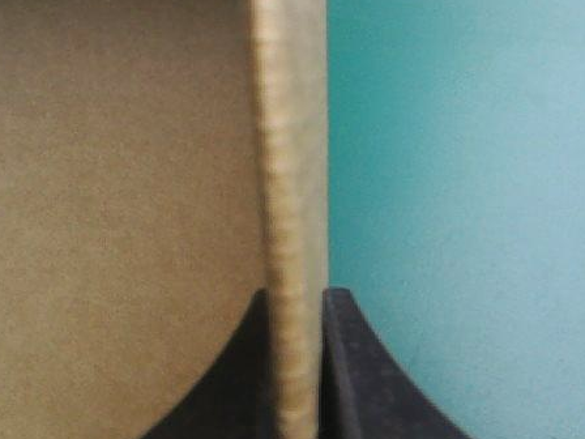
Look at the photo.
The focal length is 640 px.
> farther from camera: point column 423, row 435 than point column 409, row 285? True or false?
False.
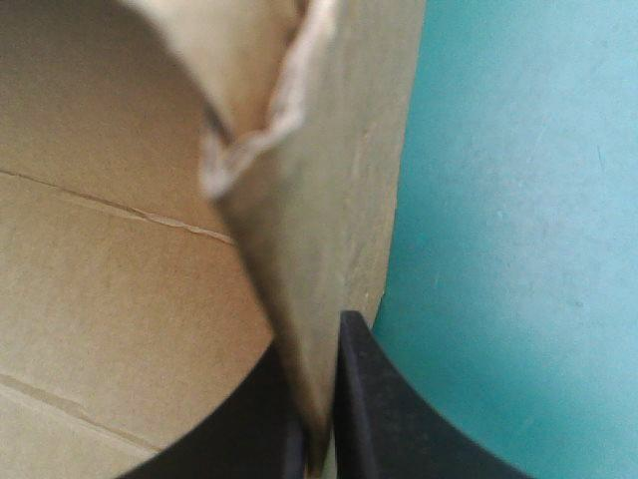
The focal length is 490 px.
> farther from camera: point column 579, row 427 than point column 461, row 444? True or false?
True.
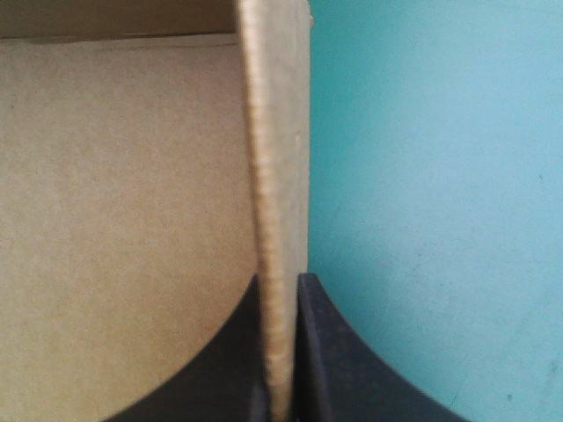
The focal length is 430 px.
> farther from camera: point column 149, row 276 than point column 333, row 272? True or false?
False.
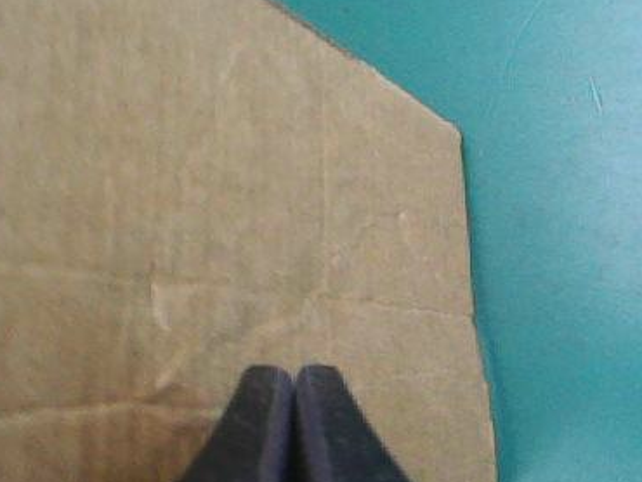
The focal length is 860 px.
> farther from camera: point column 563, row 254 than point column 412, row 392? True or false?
True.
